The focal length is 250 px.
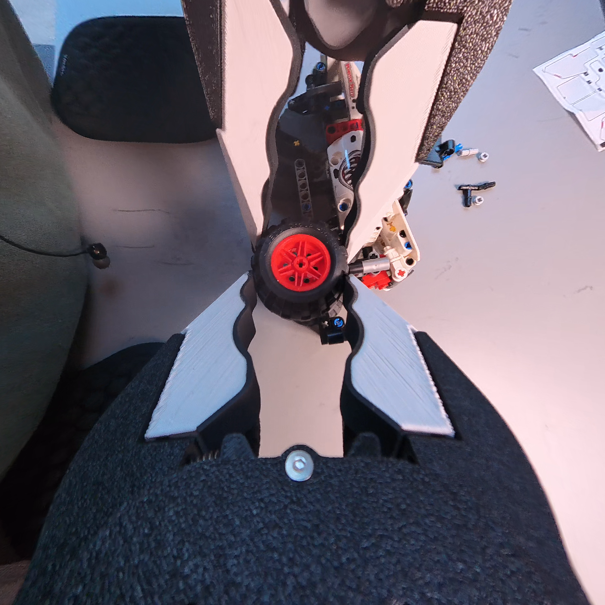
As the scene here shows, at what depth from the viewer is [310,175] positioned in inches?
6.99

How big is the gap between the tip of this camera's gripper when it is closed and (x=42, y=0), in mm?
460

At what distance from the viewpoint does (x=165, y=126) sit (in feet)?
0.800

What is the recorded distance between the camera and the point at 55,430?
8.08 inches

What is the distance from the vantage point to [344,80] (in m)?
0.166

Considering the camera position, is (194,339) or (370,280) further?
(370,280)

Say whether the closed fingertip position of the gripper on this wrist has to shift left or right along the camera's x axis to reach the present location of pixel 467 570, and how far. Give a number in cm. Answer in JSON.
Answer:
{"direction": "right", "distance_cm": 2.6}

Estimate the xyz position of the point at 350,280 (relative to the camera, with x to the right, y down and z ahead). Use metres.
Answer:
(0.024, -0.011, 0.128)

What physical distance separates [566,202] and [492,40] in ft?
0.796

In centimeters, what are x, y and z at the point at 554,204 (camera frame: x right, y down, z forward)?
(23.6, -9.2, 23.8)

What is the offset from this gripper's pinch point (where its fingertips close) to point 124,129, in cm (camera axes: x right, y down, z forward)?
(-17.3, -15.4, 9.4)

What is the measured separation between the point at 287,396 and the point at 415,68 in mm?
219

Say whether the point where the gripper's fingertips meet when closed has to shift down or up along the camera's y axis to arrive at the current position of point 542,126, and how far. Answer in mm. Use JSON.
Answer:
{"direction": "up", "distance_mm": 158}

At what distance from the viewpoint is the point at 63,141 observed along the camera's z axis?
0.853 ft

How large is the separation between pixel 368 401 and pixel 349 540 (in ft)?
0.102

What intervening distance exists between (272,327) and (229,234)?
0.098 m

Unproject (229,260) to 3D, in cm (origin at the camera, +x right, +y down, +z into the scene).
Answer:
(-6.9, -4.0, 24.1)

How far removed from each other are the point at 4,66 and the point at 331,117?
25.0cm

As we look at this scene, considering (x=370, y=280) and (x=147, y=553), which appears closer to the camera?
(x=147, y=553)

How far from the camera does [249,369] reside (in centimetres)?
7.8

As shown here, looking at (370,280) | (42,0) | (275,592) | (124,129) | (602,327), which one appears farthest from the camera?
(42,0)

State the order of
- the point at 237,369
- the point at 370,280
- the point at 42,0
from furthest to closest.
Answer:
the point at 42,0 → the point at 370,280 → the point at 237,369

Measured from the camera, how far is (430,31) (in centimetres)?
8.2

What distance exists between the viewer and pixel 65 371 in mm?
231

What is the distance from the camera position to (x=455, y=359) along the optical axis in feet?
0.732

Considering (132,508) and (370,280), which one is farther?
(370,280)

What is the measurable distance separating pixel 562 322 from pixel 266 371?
10.46 inches
